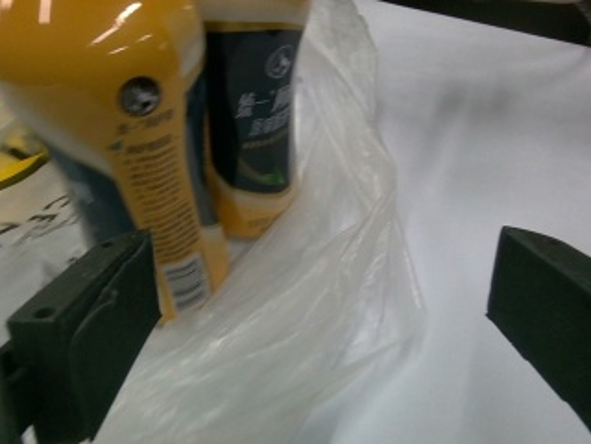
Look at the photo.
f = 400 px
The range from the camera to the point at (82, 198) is 13 cm.
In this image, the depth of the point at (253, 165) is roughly 19 cm.
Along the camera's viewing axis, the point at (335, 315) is 19 cm out.
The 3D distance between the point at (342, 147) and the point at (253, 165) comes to 11 cm.
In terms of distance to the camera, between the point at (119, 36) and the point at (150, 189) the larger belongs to the point at (150, 189).
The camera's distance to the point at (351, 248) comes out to 22 cm.
